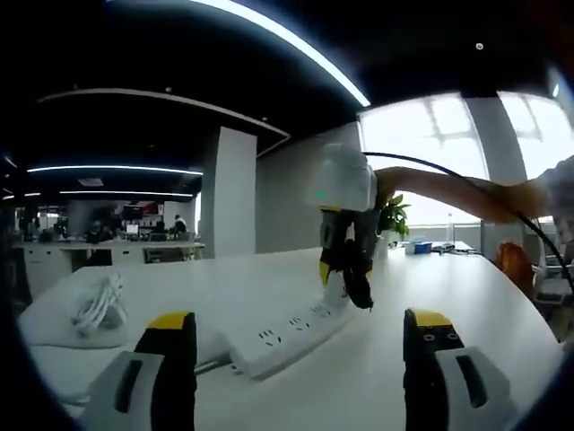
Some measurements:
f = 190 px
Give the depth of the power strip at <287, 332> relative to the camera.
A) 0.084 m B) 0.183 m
B)
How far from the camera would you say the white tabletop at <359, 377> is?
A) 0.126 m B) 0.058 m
A)
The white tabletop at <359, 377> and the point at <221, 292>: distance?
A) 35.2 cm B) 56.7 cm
A)
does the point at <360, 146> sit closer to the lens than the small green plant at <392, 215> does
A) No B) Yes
A)
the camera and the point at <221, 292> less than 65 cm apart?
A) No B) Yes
B)
